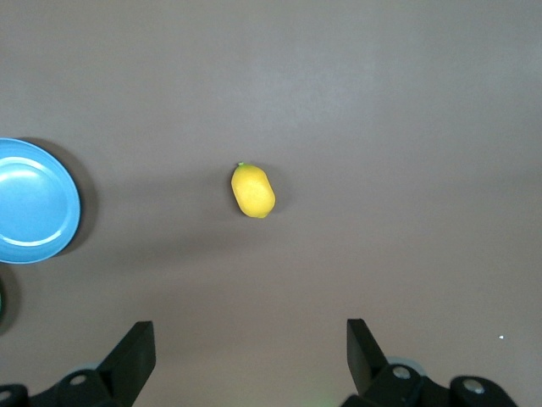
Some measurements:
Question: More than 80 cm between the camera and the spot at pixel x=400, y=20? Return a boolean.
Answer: false

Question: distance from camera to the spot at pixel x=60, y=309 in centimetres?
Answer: 57.0 cm

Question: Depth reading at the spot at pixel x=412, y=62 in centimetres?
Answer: 52.1 cm

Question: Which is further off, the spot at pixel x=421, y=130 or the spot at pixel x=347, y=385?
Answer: the spot at pixel x=347, y=385

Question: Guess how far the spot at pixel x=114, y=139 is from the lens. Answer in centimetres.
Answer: 51.5 cm

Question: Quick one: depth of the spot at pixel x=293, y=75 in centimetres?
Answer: 51.3 cm

